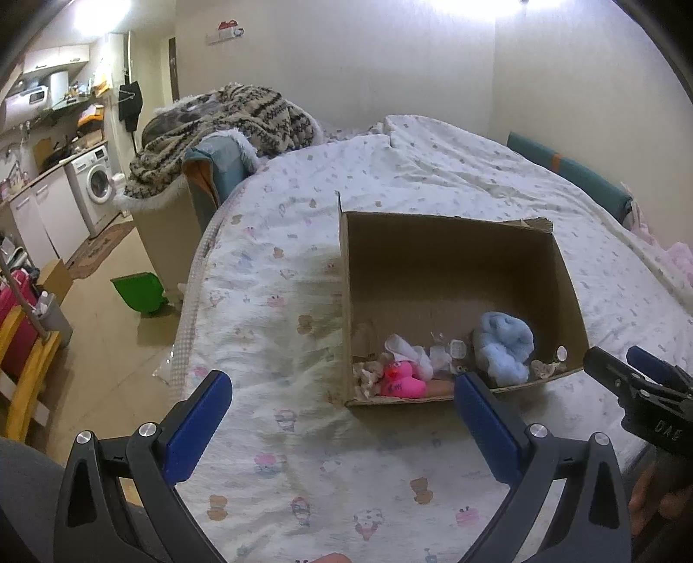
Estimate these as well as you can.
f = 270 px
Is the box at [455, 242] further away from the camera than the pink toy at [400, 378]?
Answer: yes
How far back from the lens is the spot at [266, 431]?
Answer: 9.1 inches
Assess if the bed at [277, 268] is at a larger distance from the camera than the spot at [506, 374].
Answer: yes
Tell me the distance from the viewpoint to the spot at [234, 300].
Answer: 13.6 inches
